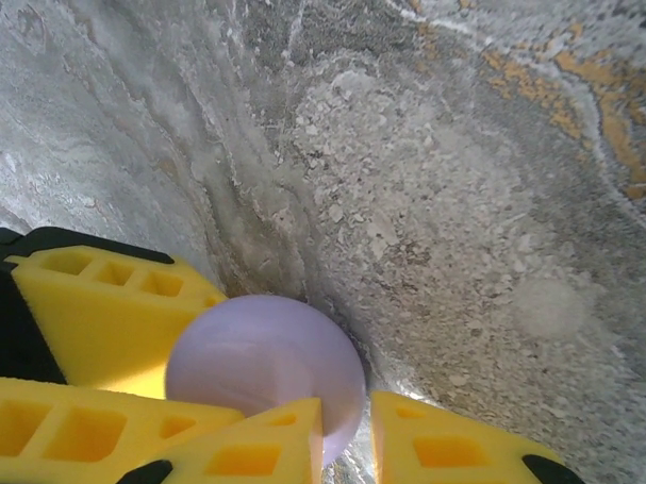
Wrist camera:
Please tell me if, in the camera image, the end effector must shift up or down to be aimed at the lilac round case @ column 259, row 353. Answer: Up
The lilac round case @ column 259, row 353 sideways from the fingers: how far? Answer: Left 2 centimetres
